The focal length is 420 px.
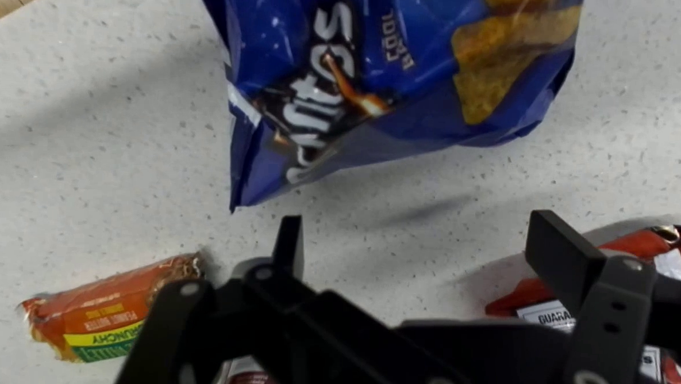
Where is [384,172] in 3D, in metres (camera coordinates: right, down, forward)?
(0.021, -0.009, 0.199)

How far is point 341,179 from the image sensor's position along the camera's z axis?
0.662ft

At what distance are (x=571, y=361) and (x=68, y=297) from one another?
25.0 cm

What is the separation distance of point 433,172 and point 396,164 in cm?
1.8

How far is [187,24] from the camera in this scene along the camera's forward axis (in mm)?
168

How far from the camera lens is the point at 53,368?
0.28m

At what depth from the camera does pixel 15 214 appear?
220 mm

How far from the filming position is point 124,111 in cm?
18.9

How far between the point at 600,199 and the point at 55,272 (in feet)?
0.96

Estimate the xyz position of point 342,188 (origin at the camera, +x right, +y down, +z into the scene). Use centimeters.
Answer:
(0.1, -0.2, 20.4)

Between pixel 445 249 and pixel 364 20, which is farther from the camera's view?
pixel 445 249

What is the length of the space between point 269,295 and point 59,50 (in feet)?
0.49

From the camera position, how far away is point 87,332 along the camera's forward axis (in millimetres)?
222

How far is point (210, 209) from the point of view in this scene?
8.45 inches

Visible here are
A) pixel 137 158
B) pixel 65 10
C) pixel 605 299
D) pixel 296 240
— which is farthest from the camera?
pixel 137 158

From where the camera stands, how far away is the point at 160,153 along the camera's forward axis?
19.9cm

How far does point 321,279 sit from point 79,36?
16.2cm

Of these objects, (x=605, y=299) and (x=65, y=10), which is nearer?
(x=605, y=299)

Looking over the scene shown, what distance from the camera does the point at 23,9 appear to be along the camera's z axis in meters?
0.17

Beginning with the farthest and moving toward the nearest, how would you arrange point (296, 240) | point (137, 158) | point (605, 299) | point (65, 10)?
1. point (137, 158)
2. point (65, 10)
3. point (296, 240)
4. point (605, 299)

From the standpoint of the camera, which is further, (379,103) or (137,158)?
(137,158)

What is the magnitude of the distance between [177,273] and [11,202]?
9.4 cm

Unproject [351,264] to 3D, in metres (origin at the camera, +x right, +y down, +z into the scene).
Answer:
(0.006, 0.039, 0.229)
